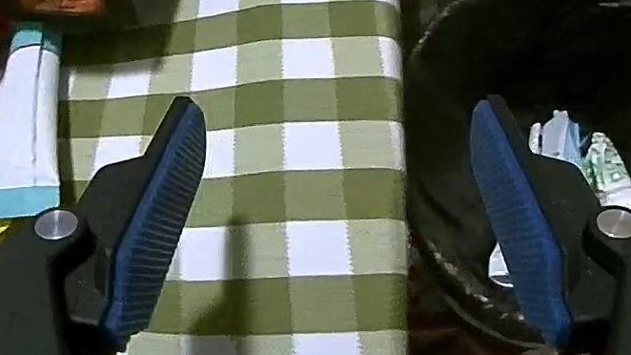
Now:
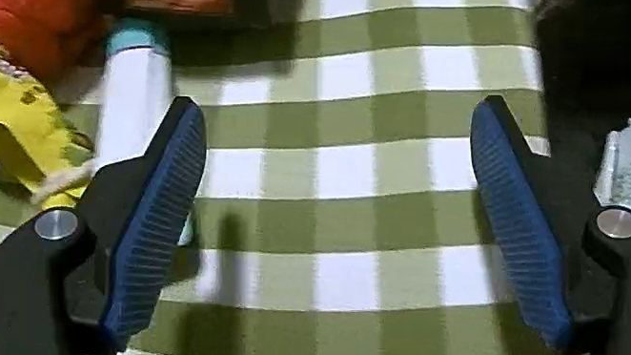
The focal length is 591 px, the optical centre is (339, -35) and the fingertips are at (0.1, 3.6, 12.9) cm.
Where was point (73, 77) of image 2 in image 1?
out of view
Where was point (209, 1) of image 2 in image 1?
[88, 3]
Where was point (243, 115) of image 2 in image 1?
[125, 107]
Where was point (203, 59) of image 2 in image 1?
[96, 58]
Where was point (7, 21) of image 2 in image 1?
out of view
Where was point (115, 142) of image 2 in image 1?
[7, 132]
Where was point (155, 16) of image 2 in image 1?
[49, 18]
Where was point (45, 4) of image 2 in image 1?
out of view
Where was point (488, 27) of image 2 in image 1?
[349, 19]
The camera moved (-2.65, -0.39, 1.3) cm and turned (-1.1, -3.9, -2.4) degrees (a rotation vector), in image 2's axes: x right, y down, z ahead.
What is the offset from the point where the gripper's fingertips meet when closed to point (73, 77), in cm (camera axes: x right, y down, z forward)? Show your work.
Same point in image 1: out of view, so can't triangulate
Depth ≈ 16.3 cm
Right of the camera ≈ -8.0 cm
Down from the camera ≈ 3.4 cm
Offset = (right, down, depth) − fingertips = (-8.0, 3.4, 16.3) − (0.1, 3.6, 12.9) = (-8.1, -0.2, 3.4) cm
Would closing now pinch that exact spot? no
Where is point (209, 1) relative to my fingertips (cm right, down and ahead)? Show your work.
Same point in image 1: (88, 3)
Lens distortion: too large to triangulate
Depth ≈ 14.8 cm
Right of the camera = (x − centre x) × depth ÷ focal length = (209 − 339) × 14.8 ÷ 591 = -3.3 cm
Down from the camera = (y − centre y) × depth ÷ focal length = (1 − (-35)) × 14.8 ÷ 591 = 0.9 cm
Offset = (right, down, depth) − fingertips = (-3.3, 0.9, 14.8) − (0.1, 3.6, 12.9) = (-3.4, -2.7, 1.9) cm
Would closing now pinch that exact spot? no
